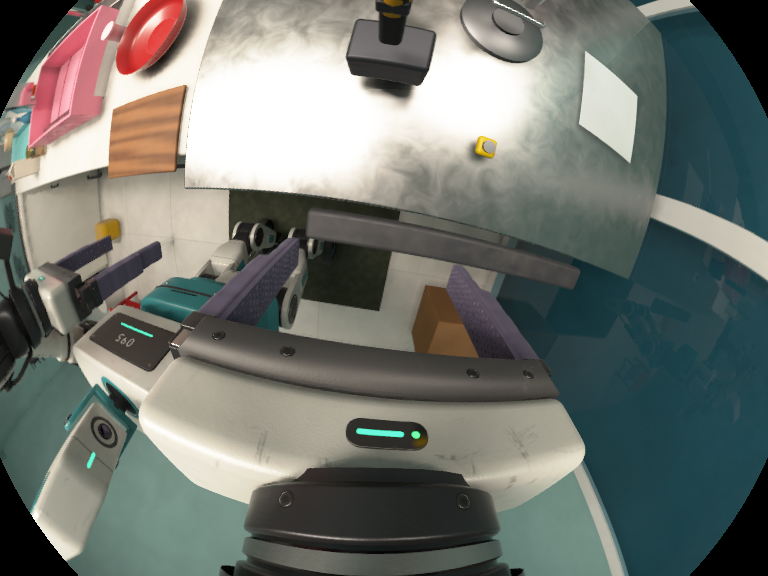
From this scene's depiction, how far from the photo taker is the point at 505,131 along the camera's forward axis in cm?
38.8

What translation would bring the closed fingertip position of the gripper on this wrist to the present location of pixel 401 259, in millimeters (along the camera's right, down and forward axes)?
(112, -151, 1300)

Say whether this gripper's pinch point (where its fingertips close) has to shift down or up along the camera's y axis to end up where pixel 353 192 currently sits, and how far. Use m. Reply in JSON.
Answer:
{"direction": "up", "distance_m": 0.158}

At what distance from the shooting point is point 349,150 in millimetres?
410

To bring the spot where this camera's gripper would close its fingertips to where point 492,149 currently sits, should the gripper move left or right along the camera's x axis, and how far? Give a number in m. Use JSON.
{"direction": "right", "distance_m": 0.199}

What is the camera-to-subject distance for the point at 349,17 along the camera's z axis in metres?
0.28

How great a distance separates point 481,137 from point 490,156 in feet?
0.13

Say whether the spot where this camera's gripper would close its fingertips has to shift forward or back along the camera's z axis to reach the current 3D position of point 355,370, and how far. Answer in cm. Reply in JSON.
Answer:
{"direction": "back", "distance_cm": 13.8}

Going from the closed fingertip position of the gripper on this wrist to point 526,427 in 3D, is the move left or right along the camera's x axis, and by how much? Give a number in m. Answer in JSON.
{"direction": "right", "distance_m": 0.047}

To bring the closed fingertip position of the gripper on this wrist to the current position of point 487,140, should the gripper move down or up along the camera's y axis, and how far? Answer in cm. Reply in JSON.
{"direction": "up", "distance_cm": 23.9}

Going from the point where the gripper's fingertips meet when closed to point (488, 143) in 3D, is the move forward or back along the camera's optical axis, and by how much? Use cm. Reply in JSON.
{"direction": "forward", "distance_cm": 16.0}

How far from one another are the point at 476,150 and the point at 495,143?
0.132 ft

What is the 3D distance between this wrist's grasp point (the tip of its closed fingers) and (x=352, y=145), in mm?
314

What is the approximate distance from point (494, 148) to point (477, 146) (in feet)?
0.10

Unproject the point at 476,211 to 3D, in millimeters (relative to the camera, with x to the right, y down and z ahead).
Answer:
(184, -152, 465)

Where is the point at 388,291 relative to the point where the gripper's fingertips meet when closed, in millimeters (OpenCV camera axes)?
(36, 42, 1397)

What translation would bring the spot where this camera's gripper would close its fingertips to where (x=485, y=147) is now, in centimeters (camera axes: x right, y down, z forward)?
(18.5, -22.6, 16.4)

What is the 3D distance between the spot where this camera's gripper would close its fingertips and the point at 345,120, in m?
0.34

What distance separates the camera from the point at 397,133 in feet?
1.30

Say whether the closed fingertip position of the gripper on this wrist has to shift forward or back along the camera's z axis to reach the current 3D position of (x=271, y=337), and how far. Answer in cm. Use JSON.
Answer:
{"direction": "back", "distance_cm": 13.4}
